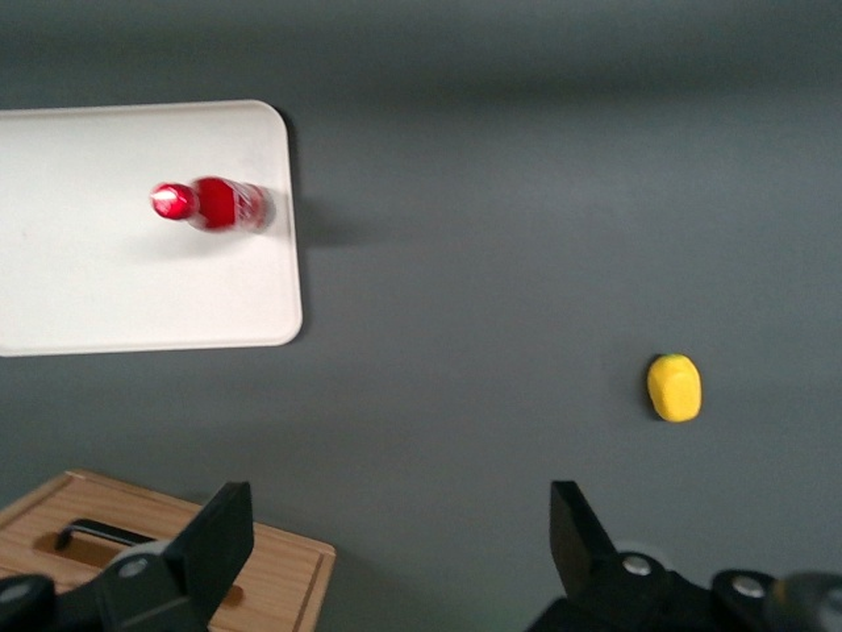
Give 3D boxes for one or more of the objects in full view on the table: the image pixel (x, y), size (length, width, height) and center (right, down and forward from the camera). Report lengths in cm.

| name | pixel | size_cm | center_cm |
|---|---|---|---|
| yellow lemon | [674, 381] | [7.1, 4.9, 4.2] | [28.7, 8.0, 57.5] |

